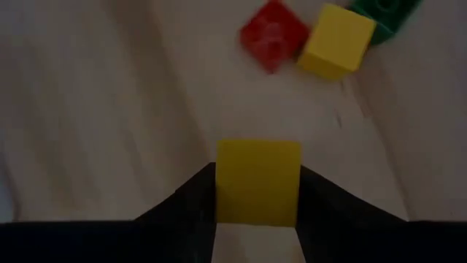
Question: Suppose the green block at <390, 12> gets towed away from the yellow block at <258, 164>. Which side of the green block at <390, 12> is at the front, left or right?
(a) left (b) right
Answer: b

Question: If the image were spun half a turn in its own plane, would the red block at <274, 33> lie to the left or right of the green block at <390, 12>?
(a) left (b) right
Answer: b

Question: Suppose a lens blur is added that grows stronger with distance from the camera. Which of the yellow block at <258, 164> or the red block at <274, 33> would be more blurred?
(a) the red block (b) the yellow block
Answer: a

